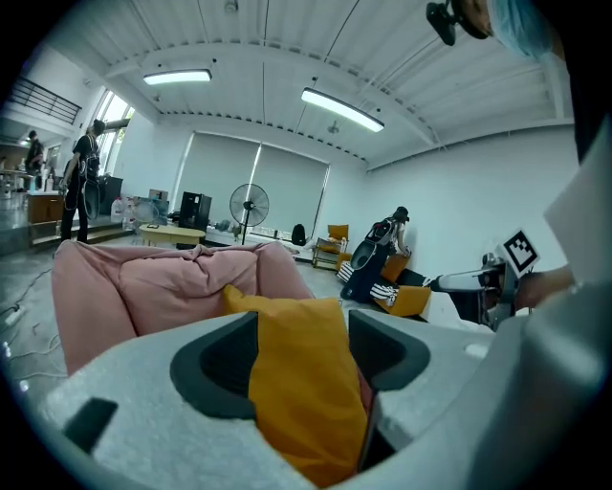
depth of the point at (316, 224)
3.67 meters
how far apart the pillow at (286, 322) and the point at (200, 189)
3.76 meters
Need to know the nearer one: the point at (200, 189) or the pillow at (286, 322).
the pillow at (286, 322)
Range to the point at (275, 180)?
3.27 meters
